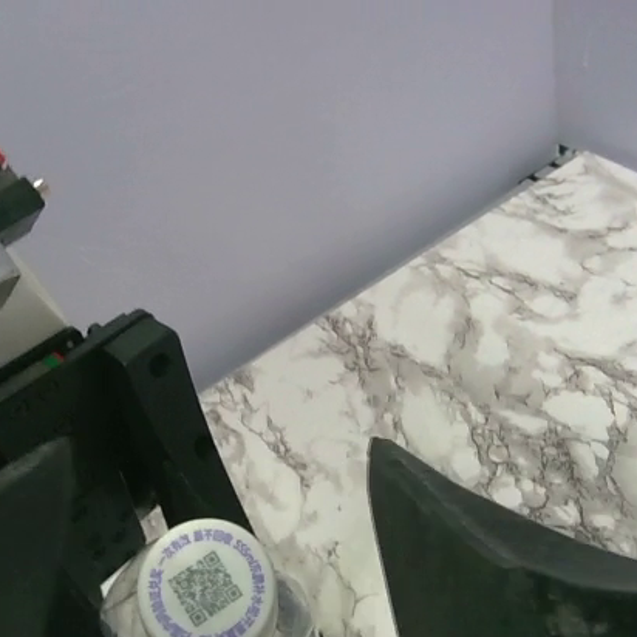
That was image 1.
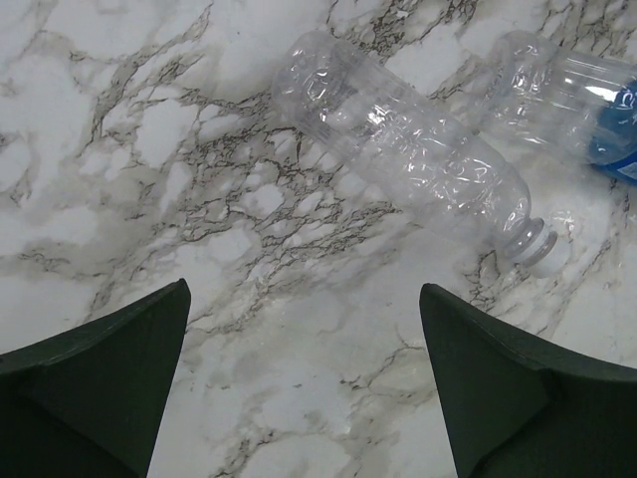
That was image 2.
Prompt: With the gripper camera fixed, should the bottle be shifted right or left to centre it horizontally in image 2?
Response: left

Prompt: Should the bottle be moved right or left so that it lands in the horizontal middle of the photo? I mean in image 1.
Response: right

